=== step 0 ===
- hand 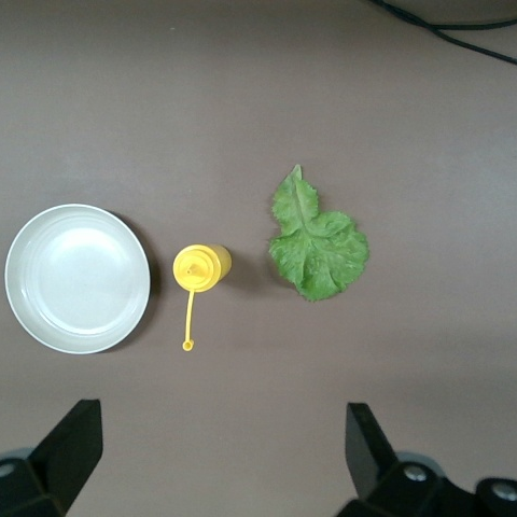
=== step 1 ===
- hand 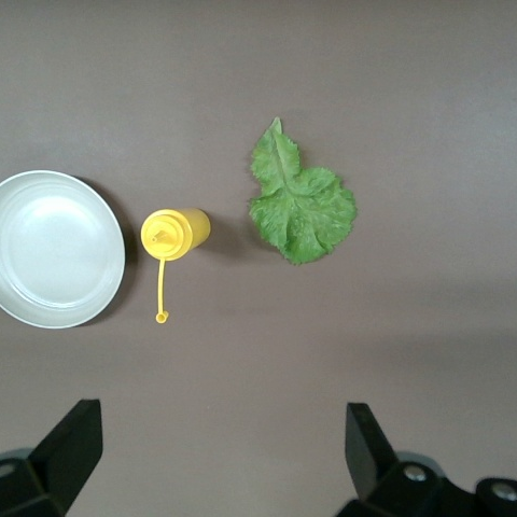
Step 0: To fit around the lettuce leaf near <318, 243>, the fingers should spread 14.5 cm.
